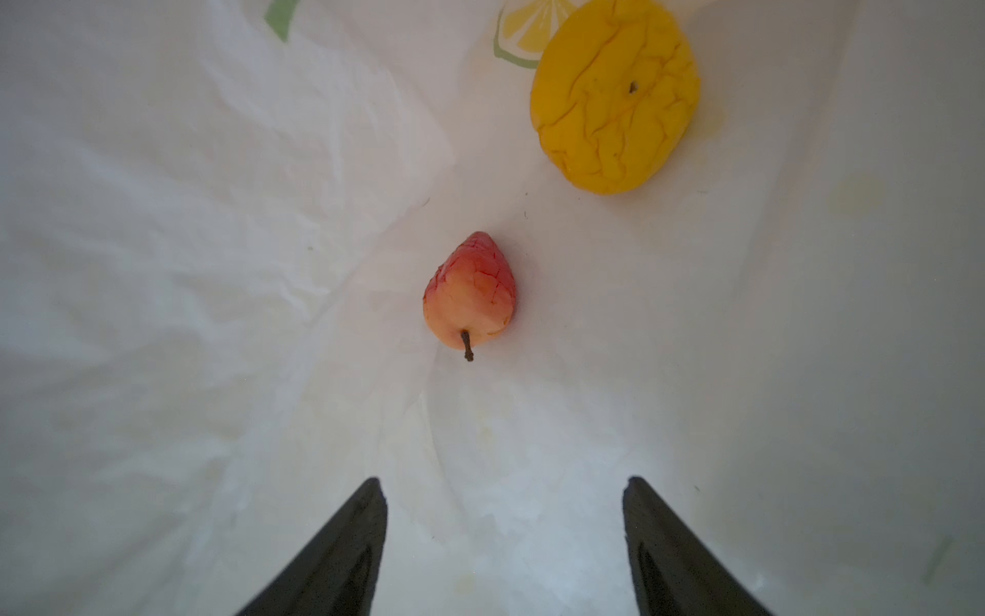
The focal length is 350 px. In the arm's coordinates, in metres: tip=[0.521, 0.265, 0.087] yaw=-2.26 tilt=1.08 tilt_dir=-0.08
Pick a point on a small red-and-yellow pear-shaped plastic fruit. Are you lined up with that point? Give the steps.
Small red-and-yellow pear-shaped plastic fruit: pixel (471, 293)
Going straight down, the gripper lands at: (629, 474)
Offset right in the picture ≈ -0.058 m
Offset up in the picture ≈ 0.079 m
Picture right, in the arm's axes = (cos(yaw), sin(yaw)) = (cos(-2.26), sin(-2.26)) = (-0.636, -0.772)
Picture up, in the arm's axes = (-sin(yaw), cos(yaw)) = (0.772, -0.636)
Move = offset right × picture right + offset up × picture up = -0.058 × (-0.636, -0.772) + 0.079 × (0.772, -0.636) = (0.098, -0.005) m
New position = tip + move = (0.521, 0.265) + (0.098, -0.005) = (0.619, 0.260) m
Distance to move = √(0.098² + (-0.005)²) = 0.098 m
Lined up (within 0.02 m)? 0.098 ≥ 0.02, so no
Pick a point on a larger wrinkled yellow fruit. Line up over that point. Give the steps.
Larger wrinkled yellow fruit: pixel (616, 95)
Going straight down, the gripper lands at: (629, 474)
Offset right in the picture ≈ 0.036 m, after correcting for the viewing angle (in raw pixels, the point is left of the landing spot)
Offset up in the picture ≈ 0.128 m
Picture right, in the arm's axes = (cos(yaw), sin(yaw)) = (cos(-2.26), sin(-2.26)) = (-0.636, -0.772)
Picture up, in the arm's axes = (-sin(yaw), cos(yaw)) = (0.772, -0.636)
Move = offset right × picture right + offset up × picture up = 0.036 × (-0.636, -0.772) + 0.128 × (0.772, -0.636) = (0.076, -0.109) m
New position = tip + move = (0.521, 0.265) + (0.076, -0.109) = (0.597, 0.156) m
Distance to move = √(0.076² + (-0.109)²) = 0.133 m
Already lined up (within 0.02 m)? 0.133 ≥ 0.02, so no
